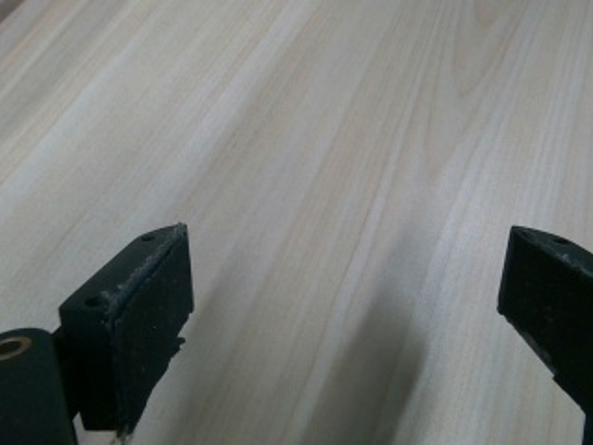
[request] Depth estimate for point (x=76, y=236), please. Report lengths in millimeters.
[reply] Roughly 121 millimetres.
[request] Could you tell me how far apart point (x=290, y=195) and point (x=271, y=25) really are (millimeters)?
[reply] Roughly 73 millimetres.
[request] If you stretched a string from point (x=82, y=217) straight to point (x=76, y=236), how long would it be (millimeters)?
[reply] Roughly 6 millimetres.
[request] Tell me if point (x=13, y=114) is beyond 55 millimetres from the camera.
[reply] Yes.
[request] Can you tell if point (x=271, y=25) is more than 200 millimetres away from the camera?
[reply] No.
